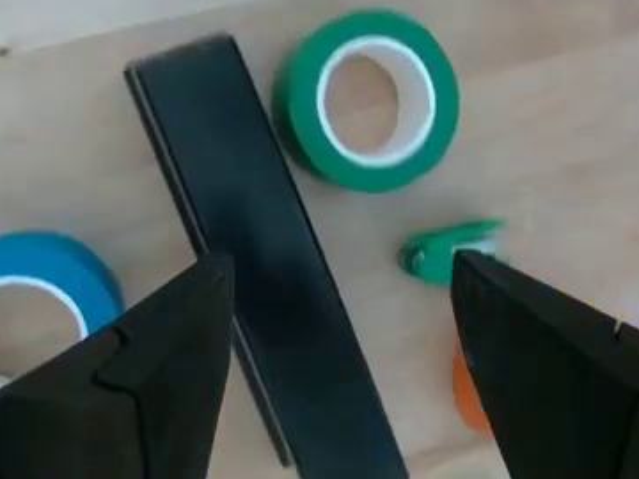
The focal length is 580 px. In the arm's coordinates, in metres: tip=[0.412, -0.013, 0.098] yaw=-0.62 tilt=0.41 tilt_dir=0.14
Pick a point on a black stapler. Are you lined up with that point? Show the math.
Black stapler: at (265, 288)
Going straight down, the gripper lands at: (264, 224)
Gap right in the image ≈ -0.001 m
Gap up in the image ≈ -0.018 m
Image right, in the arm's axes = (cos(yaw), sin(yaw)) = (cos(-0.62), sin(-0.62)) = (0.814, -0.581)
Image up, in the arm's axes = (-sin(yaw), cos(yaw)) = (0.581, 0.814)
Move = gap right × image right + gap up × image up = -0.001 × (0.814, -0.581) + (-0.018) × (0.581, 0.814) = (-0.011, -0.014) m
New position = tip + move = (0.412, -0.013) + (-0.011, -0.014) = (0.401, -0.027) m
Length of the move = √((-0.011)² + (-0.014)²) = 0.018 m
Lined up (within 0.02 m)? 0.018 < 0.02, so yes
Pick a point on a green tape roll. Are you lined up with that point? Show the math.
Green tape roll: at (368, 98)
Going straight down, the gripper lands at: (264, 224)
Gap right in the image ≈ 0.052 m
Gap up in the image ≈ 0.039 m
Image right, in the arm's axes = (cos(yaw), sin(yaw)) = (cos(-0.62), sin(-0.62)) = (0.814, -0.581)
Image up, in the arm's axes = (-sin(yaw), cos(yaw)) = (0.581, 0.814)
Move = gap right × image right + gap up × image up = 0.052 × (0.814, -0.581) + 0.039 × (0.581, 0.814) = (0.065, 0.002) m
New position = tip + move = (0.412, -0.013) + (0.065, 0.002) = (0.477, -0.011) m
Length of the move = √(0.065² + 0.002²) = 0.065 m
Lined up (within 0.02 m)? 0.065 ≥ 0.02, so no
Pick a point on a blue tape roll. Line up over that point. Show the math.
Blue tape roll: at (7, 314)
Going straight down, the gripper lands at: (264, 224)
Gap right in the image ≈ -0.075 m
Gap up in the image ≈ -0.033 m
Image right, in the arm's axes = (cos(yaw), sin(yaw)) = (cos(-0.62), sin(-0.62)) = (0.814, -0.581)
Image up, in the arm's axes = (-sin(yaw), cos(yaw)) = (0.581, 0.814)
Move = gap right × image right + gap up × image up = -0.075 × (0.814, -0.581) + (-0.033) × (0.581, 0.814) = (-0.080, 0.017) m
New position = tip + move = (0.412, -0.013) + (-0.080, 0.017) = (0.332, 0.004) m
Length of the move = √((-0.080)² + 0.017²) = 0.082 m
Lined up to begin with (within 0.02 m)? 0.082 ≥ 0.02, so no
